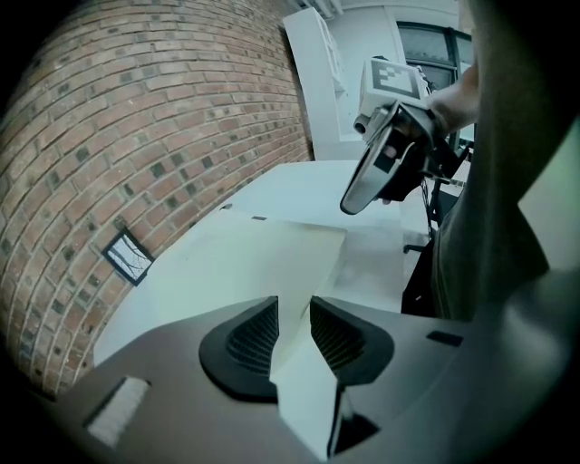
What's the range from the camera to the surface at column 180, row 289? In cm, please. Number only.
14.9
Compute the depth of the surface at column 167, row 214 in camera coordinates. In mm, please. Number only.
365
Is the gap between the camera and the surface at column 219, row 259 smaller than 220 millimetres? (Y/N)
Y.
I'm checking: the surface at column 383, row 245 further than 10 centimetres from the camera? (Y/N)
Y.
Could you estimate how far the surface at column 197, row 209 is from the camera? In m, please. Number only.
0.460
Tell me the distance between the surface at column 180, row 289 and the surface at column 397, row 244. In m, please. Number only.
0.355
